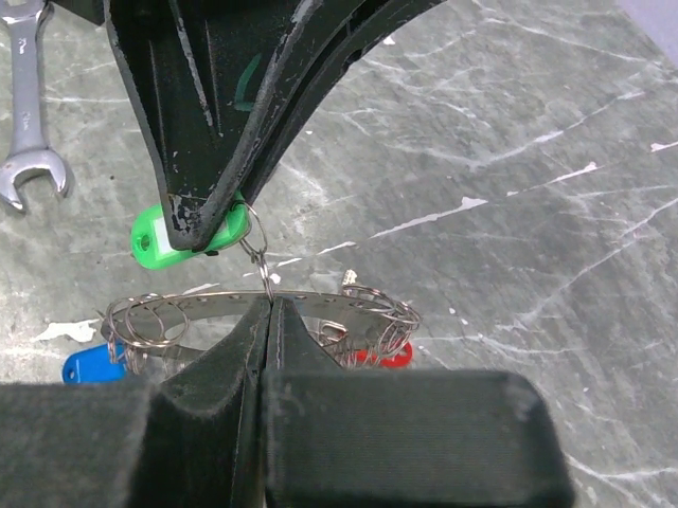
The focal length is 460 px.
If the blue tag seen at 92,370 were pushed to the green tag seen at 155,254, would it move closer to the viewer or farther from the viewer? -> closer
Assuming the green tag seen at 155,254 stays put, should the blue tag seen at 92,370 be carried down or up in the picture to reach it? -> up
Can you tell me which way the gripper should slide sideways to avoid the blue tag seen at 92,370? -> right
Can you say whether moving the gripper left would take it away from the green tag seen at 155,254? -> no
